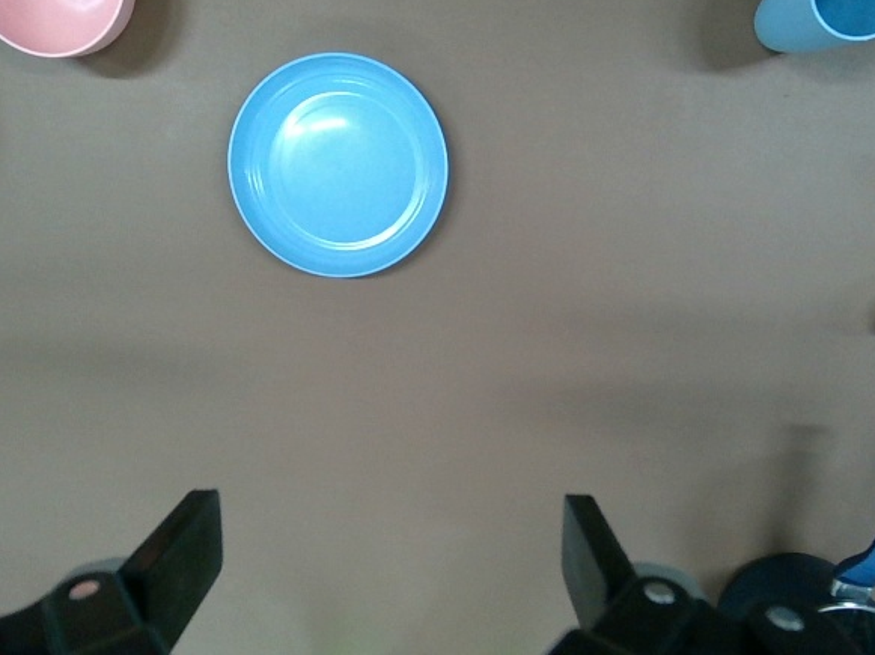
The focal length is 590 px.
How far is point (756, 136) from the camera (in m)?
0.536
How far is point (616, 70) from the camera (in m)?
0.526
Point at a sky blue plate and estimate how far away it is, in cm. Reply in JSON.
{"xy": [338, 163], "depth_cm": 54.1}
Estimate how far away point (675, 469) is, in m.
0.606
